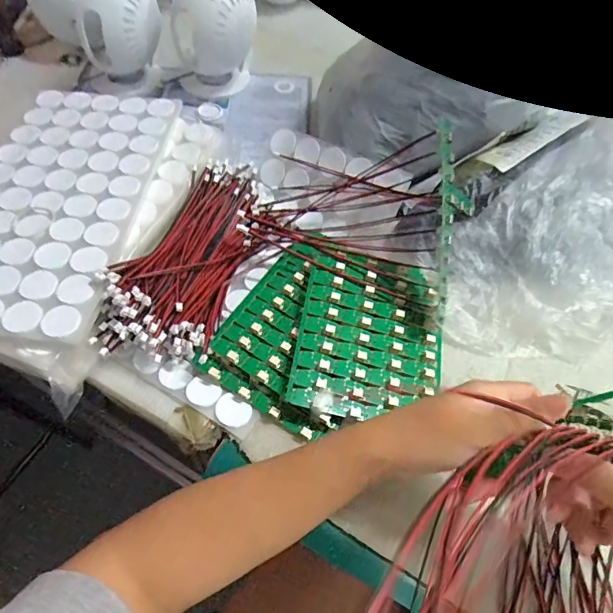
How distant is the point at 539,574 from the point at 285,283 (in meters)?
0.30

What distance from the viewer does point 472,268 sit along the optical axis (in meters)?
0.43

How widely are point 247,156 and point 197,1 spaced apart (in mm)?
158

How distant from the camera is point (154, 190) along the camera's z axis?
0.44 metres

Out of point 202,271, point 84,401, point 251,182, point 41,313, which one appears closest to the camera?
point 41,313

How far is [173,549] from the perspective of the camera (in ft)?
0.95

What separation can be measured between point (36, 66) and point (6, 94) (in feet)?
0.18

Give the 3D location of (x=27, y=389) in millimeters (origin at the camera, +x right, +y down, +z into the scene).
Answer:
(-331, 99, 514)

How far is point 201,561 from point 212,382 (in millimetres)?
137

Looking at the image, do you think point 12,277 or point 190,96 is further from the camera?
point 190,96

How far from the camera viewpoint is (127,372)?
38.2 centimetres

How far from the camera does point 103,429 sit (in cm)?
58.1

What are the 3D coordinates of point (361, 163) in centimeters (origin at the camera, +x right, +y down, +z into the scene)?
(5.4, -13.8, 45.8)

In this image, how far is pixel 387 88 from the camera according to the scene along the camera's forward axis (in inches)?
17.52

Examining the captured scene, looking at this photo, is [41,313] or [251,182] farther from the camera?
[251,182]

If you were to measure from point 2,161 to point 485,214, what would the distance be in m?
0.47

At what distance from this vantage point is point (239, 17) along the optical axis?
1.798 ft

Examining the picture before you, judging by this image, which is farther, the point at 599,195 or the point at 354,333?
the point at 599,195

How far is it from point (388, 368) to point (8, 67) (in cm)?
62.9

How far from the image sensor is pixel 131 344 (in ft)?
1.27

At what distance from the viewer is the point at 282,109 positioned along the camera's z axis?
60.9 cm

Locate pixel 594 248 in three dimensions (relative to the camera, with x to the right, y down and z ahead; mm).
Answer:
(255, -49, 410)

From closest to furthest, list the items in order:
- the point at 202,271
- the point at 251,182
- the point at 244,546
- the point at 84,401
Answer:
the point at 244,546 < the point at 202,271 < the point at 251,182 < the point at 84,401
